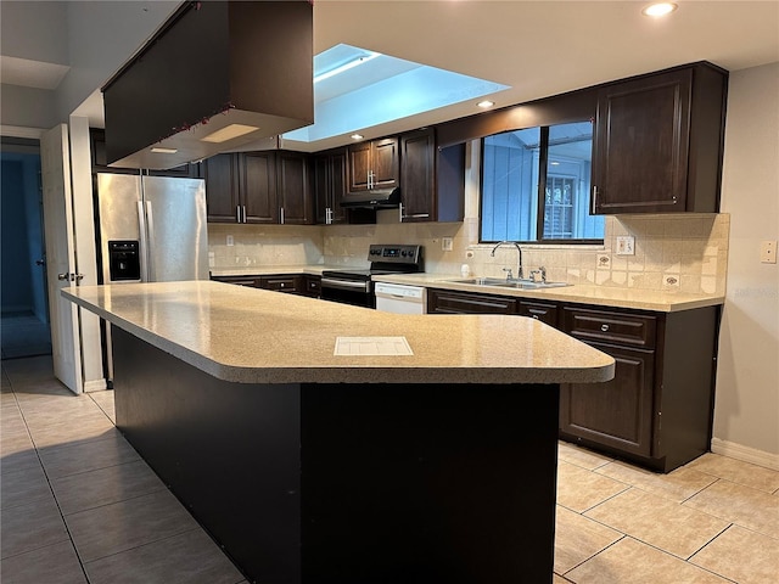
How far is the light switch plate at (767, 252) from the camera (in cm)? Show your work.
Opposite edges: (768, 240), (768, 264)
Physical size ≈ 12.5 cm
Size in pixels = 264 - 240 = 24 px
Focal length ≈ 540 px
Depth = focal length · physical size / size in pixels = 540 · 12.5 / 24 = 281.2 cm
